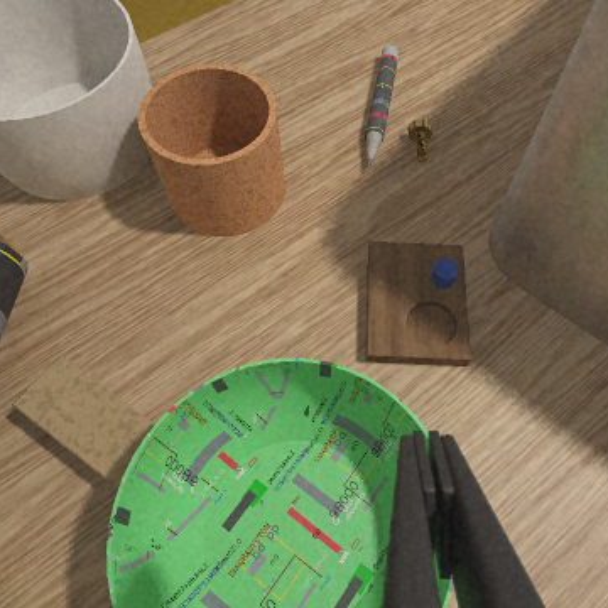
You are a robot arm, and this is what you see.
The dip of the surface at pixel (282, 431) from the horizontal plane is 42 deg.
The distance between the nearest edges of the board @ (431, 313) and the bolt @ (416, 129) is 59 mm.
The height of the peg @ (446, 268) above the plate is 10 mm.
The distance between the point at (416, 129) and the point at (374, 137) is 26 mm.
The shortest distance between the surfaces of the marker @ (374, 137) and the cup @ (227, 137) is 49 mm.
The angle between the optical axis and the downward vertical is 27 deg.
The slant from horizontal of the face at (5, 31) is 88 deg.
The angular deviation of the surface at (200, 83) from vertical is 0 deg.
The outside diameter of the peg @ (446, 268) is 12 mm.
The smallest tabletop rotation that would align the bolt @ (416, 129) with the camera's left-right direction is 89 deg.
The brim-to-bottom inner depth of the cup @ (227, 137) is 55 mm.
